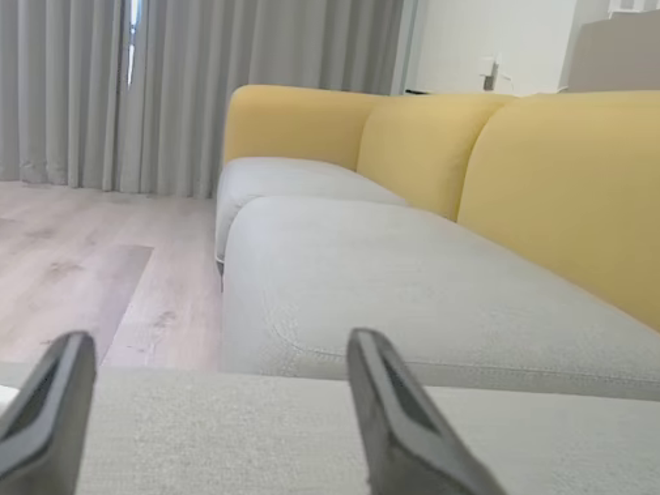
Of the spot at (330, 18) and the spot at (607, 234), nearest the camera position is the spot at (607, 234).
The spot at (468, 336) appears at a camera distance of 0.8 m.
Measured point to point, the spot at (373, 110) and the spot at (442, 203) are 1.1 m apart.
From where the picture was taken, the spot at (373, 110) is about 2.9 m away.
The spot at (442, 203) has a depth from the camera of 1.9 m.
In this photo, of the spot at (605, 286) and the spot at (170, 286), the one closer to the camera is the spot at (605, 286).
